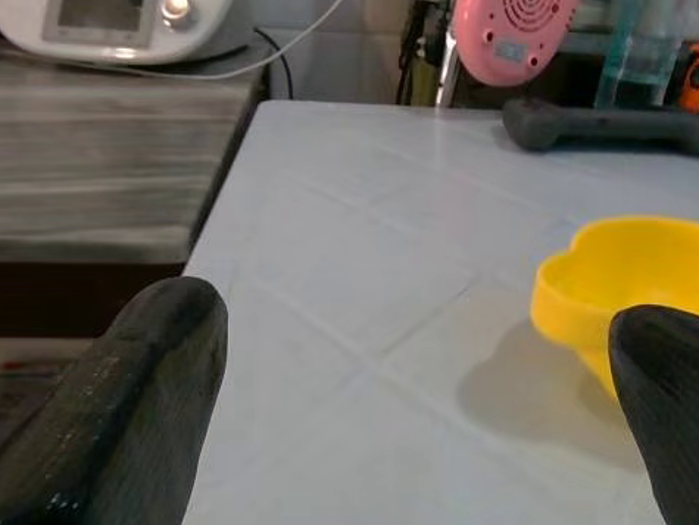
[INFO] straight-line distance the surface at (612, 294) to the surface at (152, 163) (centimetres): 35
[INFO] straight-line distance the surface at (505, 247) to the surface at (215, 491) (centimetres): 23
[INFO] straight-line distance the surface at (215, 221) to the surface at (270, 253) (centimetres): 6
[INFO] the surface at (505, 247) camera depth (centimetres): 36
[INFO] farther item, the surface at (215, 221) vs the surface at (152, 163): surface at (152, 163)
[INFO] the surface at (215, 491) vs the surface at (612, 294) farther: surface at (612, 294)
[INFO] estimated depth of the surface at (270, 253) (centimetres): 35
